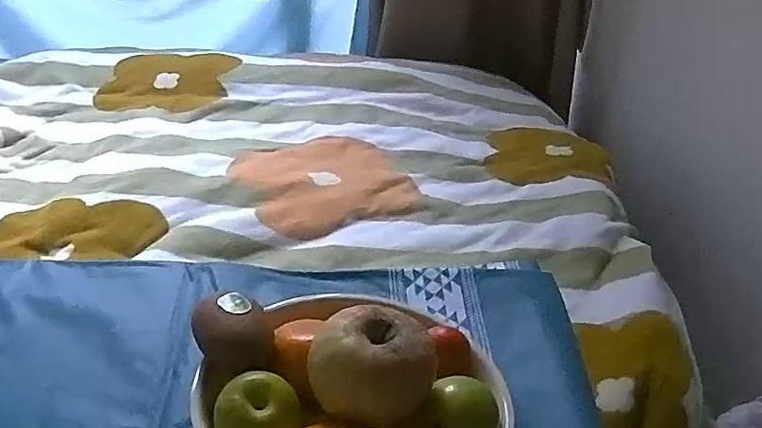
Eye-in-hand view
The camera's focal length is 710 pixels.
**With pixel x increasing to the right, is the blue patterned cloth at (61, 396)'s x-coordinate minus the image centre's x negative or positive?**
negative

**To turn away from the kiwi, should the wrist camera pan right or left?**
right

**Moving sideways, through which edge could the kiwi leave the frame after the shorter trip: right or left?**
left

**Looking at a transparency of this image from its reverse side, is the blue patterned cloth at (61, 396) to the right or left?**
right

